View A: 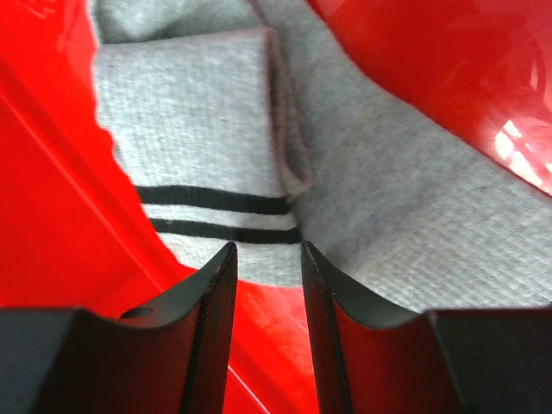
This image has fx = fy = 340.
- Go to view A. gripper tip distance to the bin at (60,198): 15.9cm
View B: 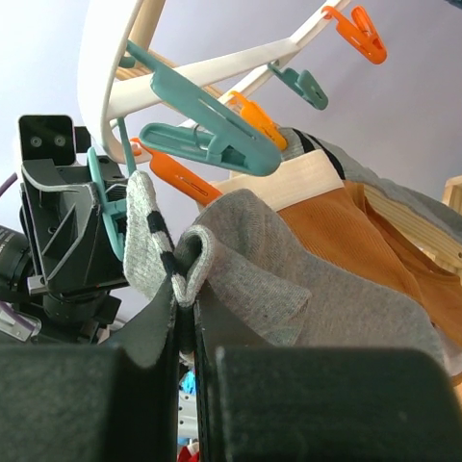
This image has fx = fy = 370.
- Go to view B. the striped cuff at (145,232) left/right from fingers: left: 1.5cm
